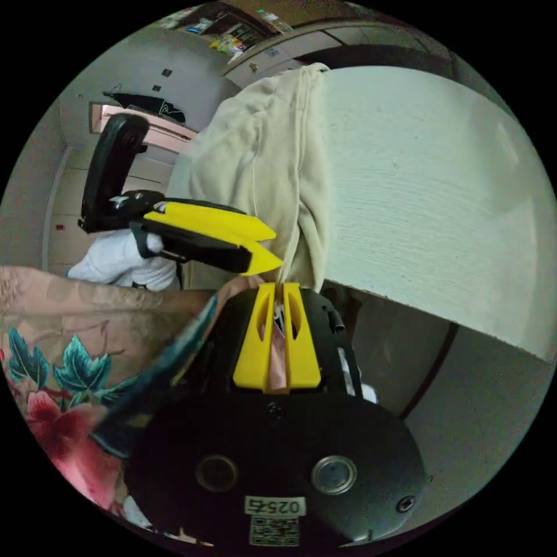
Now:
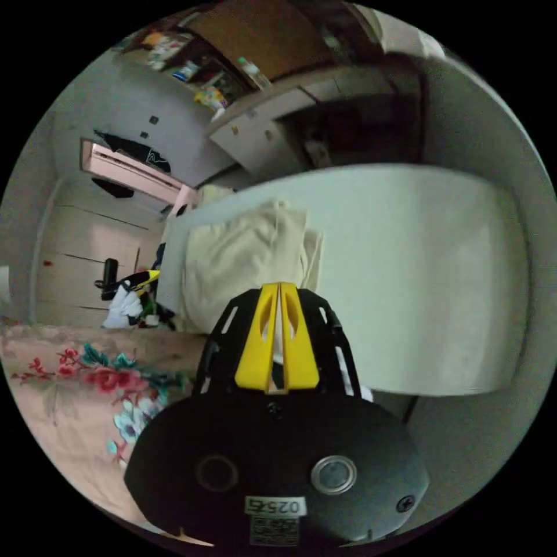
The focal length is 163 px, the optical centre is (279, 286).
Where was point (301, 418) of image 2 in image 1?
on the gripper
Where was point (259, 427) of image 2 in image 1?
on the gripper
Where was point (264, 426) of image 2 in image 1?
on the gripper
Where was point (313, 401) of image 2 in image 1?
on the gripper
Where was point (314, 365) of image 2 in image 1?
on the gripper
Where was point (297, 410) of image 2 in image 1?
on the gripper
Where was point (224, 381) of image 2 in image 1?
on the gripper
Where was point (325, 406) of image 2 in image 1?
on the gripper
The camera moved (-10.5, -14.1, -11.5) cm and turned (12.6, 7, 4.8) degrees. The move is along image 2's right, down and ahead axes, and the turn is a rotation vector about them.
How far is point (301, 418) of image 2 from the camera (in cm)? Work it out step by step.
Match in image 1: it moves with the camera, so can't triangulate
Depth ≈ 4.2 cm
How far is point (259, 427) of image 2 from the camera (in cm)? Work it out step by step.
Match in image 1: it moves with the camera, so can't triangulate
Depth ≈ 3.9 cm
